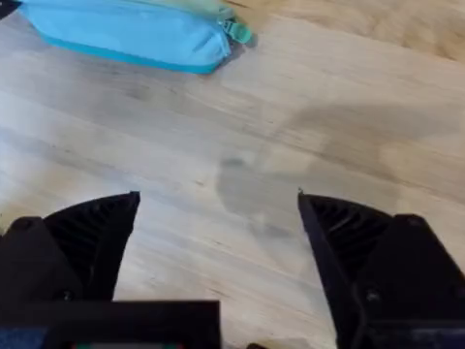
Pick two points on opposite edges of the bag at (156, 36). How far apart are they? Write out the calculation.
True size ≈ 23.1 cm
Edge pixels: (43, 36), (253, 36)
Size in the image = 253 − 43 = 210 px
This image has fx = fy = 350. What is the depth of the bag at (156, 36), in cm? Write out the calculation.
Distance = focal length × true size ÷ size in the image = 350 × 23.1 ÷ 210 = 38.5 cm
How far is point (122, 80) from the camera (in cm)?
43.6
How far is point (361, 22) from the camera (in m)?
0.376
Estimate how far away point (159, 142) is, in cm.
43.6
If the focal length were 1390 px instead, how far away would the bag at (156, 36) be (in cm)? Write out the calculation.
Distance = focal length × true size ÷ size in the image = 1390 × 23.1 ÷ 210 = 152.9 cm
